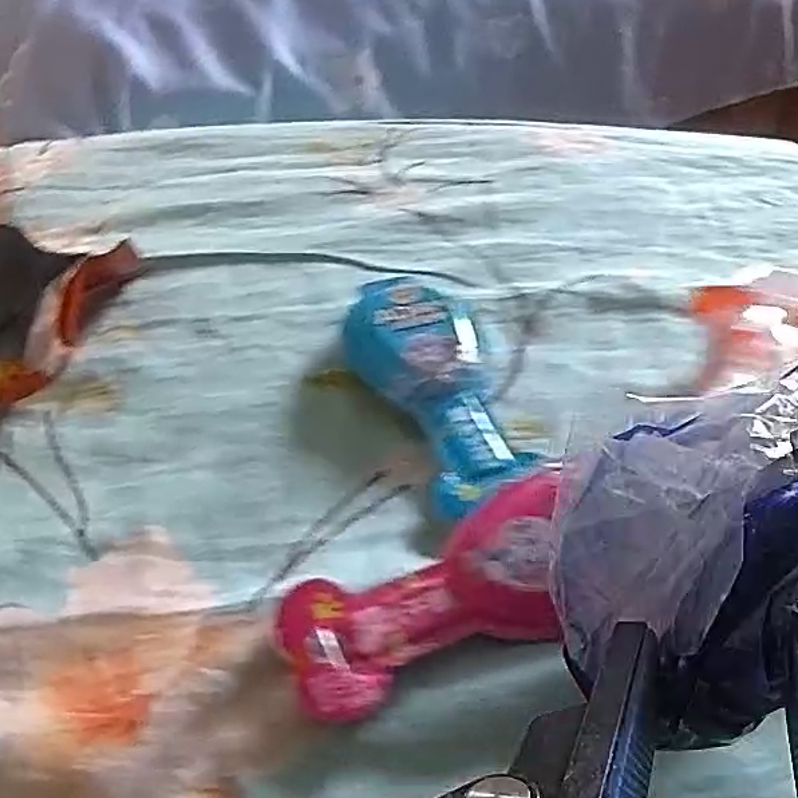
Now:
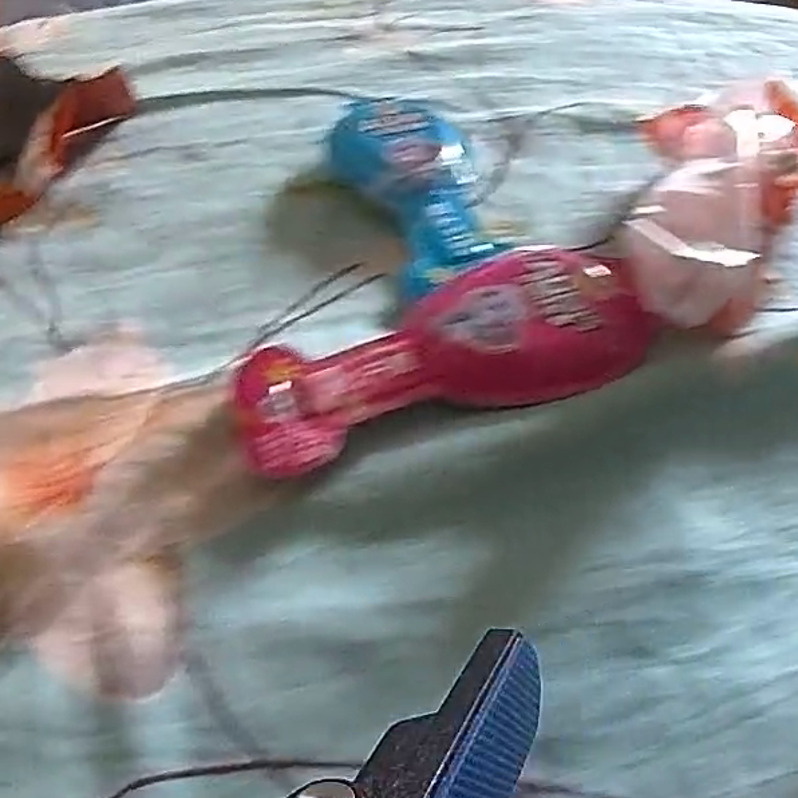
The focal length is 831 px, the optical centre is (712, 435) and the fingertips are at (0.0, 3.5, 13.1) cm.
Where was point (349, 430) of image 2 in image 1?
[395, 672]
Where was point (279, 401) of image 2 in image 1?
[326, 642]
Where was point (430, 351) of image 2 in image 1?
[468, 587]
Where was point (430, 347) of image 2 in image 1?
[468, 583]
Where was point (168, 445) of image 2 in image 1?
[217, 679]
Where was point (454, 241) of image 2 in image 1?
[479, 452]
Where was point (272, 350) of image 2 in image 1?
[313, 583]
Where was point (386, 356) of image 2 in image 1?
[425, 592]
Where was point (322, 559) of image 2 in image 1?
[377, 794]
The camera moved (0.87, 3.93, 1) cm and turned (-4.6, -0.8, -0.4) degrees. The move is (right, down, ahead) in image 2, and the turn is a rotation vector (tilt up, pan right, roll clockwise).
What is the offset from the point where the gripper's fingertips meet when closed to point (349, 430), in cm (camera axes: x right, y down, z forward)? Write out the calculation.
In image 1: (395, 672)
Lens distortion: too large to triangulate
Depth ≈ 16.8 cm
Right of the camera ≈ -7.9 cm
Down from the camera ≈ -0.1 cm
Offset = (right, down, depth) - fingertips = (-7.9, -0.1, 16.8) - (0.0, 3.5, 13.1) = (-7.9, -3.6, 3.7) cm
Between the fingers? no
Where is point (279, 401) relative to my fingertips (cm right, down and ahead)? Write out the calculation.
In image 1: (326, 642)
Lens distortion: too large to triangulate
Depth ≈ 16.3 cm
Right of the camera ≈ -9.4 cm
Down from the camera ≈ -0.8 cm
Offset = (right, down, depth) - fingertips = (-9.4, -0.8, 16.3) - (0.0, 3.5, 13.1) = (-9.4, -4.3, 3.2) cm
Between the fingers? no
